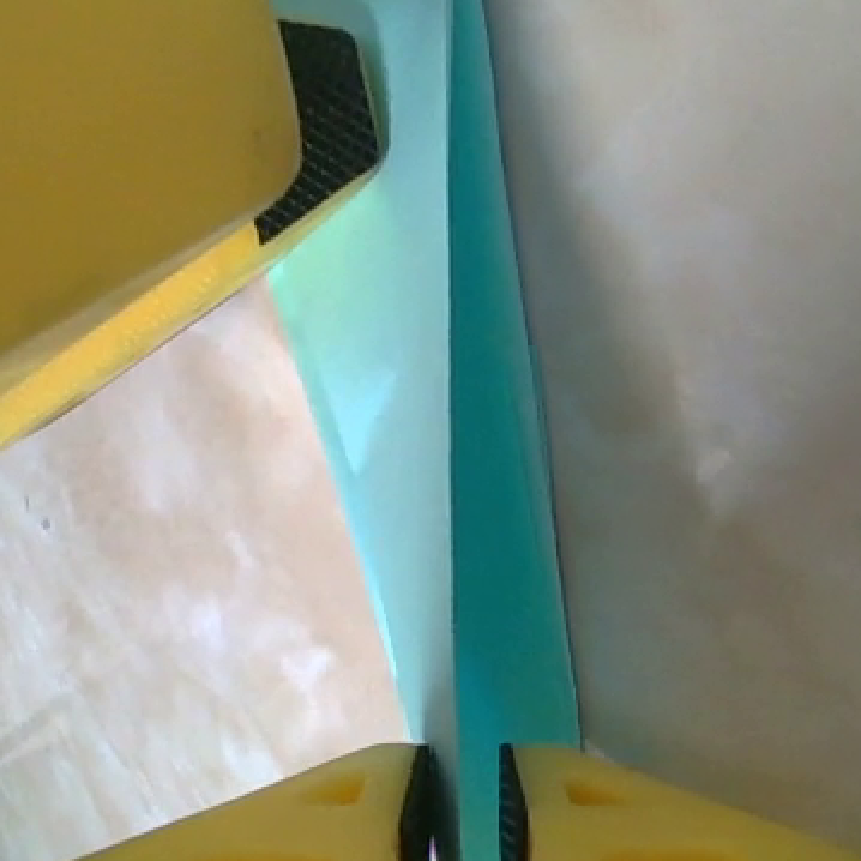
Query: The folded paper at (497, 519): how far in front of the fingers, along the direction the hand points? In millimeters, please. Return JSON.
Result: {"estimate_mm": 13}
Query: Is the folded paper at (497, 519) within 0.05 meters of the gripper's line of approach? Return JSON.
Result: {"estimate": true}
